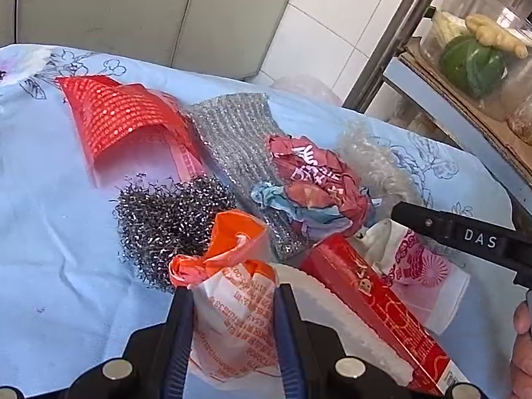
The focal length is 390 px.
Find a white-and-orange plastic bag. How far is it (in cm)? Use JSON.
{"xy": [232, 285], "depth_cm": 11.9}
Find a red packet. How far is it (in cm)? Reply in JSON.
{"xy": [343, 271], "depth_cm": 19.7}
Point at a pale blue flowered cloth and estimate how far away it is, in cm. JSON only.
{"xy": [14, 285], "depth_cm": 17.1}
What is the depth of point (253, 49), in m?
1.099
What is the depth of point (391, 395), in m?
0.067
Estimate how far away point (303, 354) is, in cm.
8.3
